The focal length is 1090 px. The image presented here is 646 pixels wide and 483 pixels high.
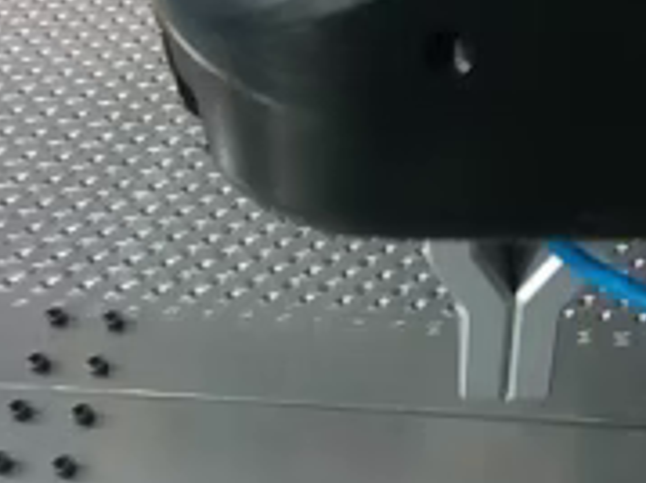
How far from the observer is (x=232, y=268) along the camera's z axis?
610mm

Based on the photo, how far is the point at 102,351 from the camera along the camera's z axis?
0.57 m

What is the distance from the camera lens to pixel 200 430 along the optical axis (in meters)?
0.54

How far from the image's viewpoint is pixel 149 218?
0.64 metres

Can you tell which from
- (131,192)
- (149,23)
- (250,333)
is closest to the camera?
(250,333)

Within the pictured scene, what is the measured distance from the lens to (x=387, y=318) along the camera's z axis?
1.900 ft

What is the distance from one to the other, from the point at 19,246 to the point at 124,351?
10.2cm

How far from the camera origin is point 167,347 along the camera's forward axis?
57.3 cm

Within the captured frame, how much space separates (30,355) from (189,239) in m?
0.11

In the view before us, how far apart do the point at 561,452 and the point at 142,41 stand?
41.3cm

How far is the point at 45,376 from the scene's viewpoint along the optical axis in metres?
0.56

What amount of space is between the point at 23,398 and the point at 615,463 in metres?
0.29

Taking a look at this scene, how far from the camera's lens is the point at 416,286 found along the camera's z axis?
1.953 feet

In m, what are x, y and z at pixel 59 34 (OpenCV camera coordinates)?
(-0.175, -0.138, 0.772)

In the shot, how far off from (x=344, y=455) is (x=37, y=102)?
0.33m

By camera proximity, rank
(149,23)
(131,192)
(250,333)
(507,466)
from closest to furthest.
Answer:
(507,466)
(250,333)
(131,192)
(149,23)

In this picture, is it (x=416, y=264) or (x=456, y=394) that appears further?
(x=416, y=264)

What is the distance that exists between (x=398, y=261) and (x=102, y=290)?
0.16 m

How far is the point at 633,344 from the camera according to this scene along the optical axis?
0.56 meters

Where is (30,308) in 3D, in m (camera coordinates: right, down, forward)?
(-0.154, 0.036, 0.597)

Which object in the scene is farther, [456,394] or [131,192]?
[131,192]

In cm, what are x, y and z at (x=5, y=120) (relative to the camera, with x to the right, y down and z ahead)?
(-19.5, -7.3, 70.8)

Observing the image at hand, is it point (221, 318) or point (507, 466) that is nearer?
point (507, 466)
